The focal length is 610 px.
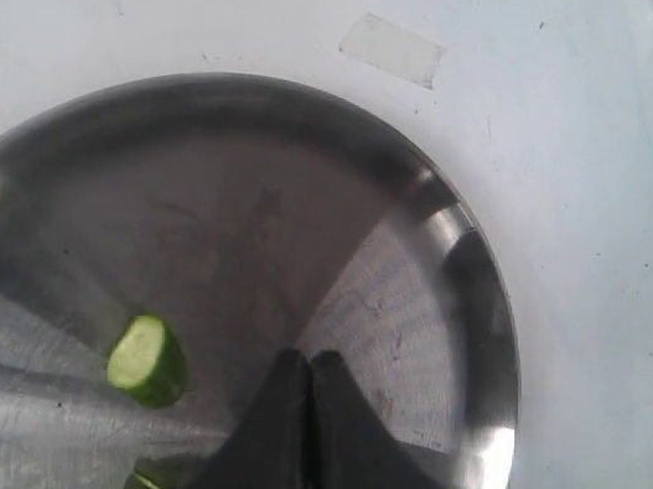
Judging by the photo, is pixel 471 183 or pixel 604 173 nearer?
pixel 471 183

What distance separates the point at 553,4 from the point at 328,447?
11.17 inches

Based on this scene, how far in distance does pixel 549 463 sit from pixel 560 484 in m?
0.01

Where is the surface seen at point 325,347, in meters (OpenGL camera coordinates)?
(-0.001, -0.041, -0.242)

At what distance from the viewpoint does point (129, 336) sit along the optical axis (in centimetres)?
20.1

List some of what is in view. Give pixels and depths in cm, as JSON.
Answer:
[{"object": "plate", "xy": [280, 199], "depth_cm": 22.7}, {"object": "green vegetable", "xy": [148, 360], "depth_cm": 19.5}]

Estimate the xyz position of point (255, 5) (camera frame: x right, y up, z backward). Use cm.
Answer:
(-2.6, 8.8, -22.2)

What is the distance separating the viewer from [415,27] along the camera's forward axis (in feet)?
0.85

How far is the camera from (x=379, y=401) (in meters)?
0.26

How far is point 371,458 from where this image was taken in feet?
0.26

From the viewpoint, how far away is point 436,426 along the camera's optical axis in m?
0.27

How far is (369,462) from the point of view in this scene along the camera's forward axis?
79 millimetres

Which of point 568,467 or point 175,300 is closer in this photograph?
point 175,300

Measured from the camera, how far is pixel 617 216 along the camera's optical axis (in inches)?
13.04

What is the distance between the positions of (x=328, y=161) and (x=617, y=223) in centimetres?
18.3

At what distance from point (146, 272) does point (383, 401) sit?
0.11 m

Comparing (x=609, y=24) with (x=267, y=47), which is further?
(x=609, y=24)

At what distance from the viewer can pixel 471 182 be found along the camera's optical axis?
0.911 ft
